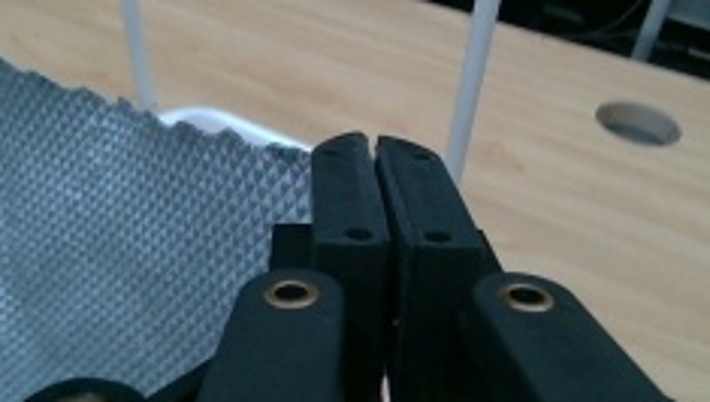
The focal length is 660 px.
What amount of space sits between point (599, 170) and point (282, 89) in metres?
0.192

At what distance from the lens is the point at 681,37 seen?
6.081 ft

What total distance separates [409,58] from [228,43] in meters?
0.127

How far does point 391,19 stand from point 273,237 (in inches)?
16.94

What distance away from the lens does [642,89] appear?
44.1 cm

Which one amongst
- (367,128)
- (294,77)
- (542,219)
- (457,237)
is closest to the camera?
(457,237)

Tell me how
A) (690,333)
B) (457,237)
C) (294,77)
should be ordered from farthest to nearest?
(294,77) > (690,333) > (457,237)

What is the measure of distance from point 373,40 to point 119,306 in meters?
0.348

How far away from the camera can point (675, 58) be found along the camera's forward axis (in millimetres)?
1857

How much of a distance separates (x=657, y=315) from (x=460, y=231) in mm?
240

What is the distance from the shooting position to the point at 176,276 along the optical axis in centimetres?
14.4

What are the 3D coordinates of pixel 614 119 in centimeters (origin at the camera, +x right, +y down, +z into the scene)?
(15.9, -5.1, 41.0)

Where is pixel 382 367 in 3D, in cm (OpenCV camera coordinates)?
(0.3, 2.1, 8.6)

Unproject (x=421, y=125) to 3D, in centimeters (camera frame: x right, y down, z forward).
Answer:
(3.9, -4.5, 38.8)

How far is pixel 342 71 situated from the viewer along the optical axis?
43.2 centimetres

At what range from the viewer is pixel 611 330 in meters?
0.279

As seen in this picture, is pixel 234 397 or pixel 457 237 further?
pixel 457 237

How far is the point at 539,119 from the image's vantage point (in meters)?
0.403

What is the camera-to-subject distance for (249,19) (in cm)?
48.0

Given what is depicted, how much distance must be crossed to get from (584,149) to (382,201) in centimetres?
31.3

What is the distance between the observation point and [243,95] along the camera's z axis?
398mm

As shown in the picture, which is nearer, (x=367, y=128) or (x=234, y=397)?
(x=234, y=397)
